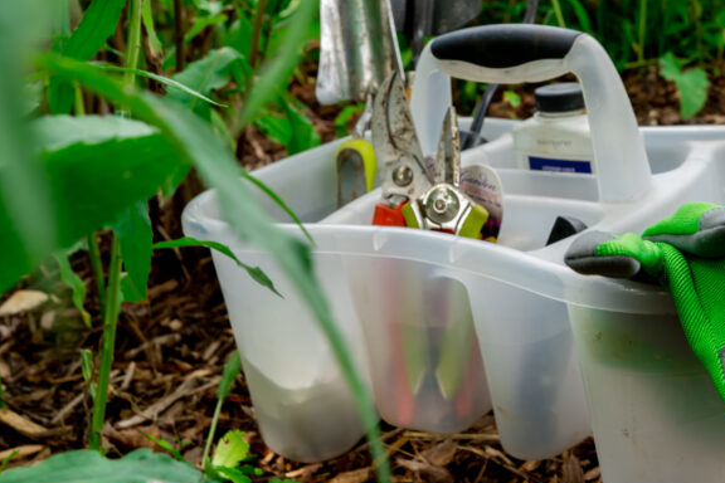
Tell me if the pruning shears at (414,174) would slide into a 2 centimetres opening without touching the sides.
no
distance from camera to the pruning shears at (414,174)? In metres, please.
0.772 metres
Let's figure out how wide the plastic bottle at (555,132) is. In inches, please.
2.4 inches
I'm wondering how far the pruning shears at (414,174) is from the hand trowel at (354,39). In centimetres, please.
10.5 centimetres
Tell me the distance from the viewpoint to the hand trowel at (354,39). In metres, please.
0.809 metres
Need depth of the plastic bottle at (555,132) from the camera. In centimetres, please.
83.1 centimetres
